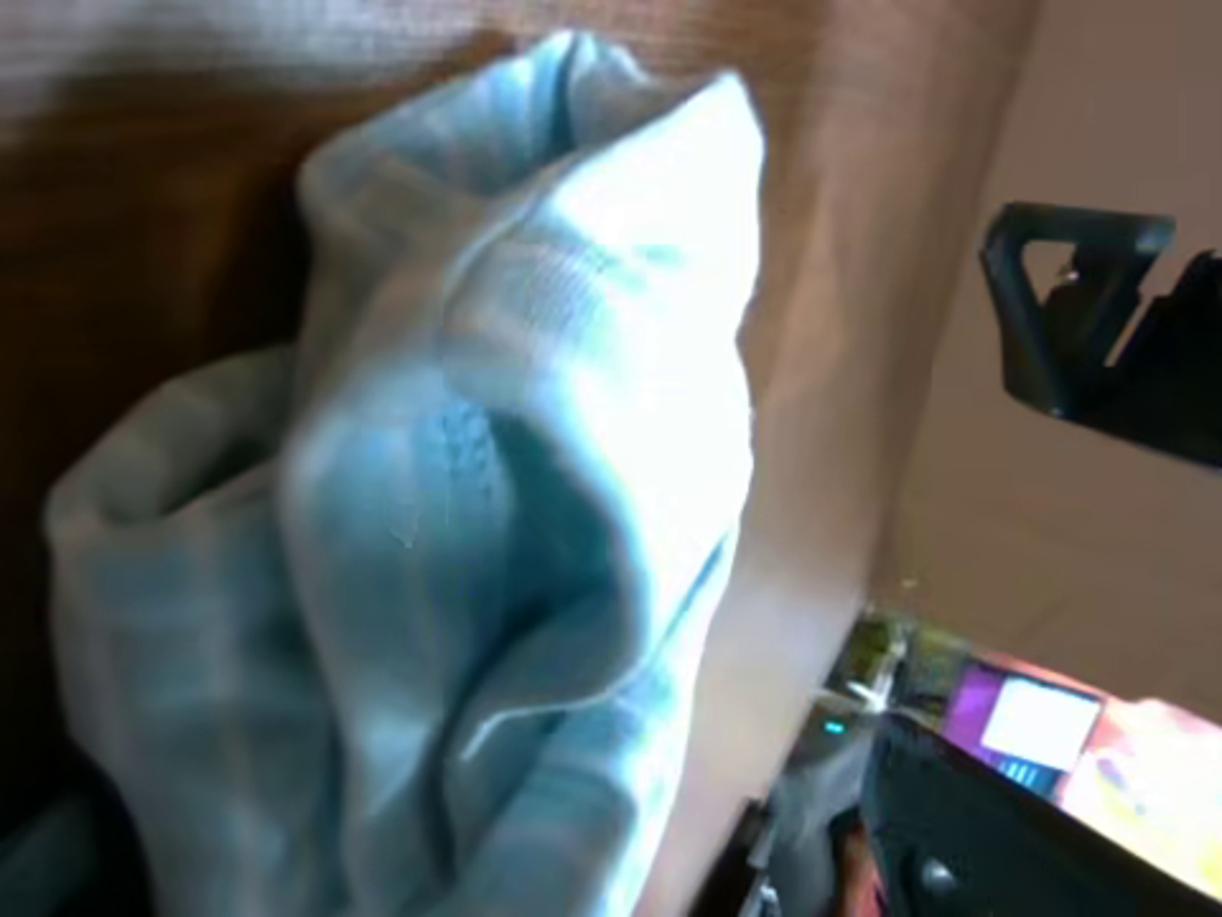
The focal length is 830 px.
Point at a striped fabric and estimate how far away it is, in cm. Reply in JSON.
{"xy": [390, 531], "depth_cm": 7.0}
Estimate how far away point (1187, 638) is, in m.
0.676
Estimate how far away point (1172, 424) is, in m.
0.242
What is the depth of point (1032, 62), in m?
0.637
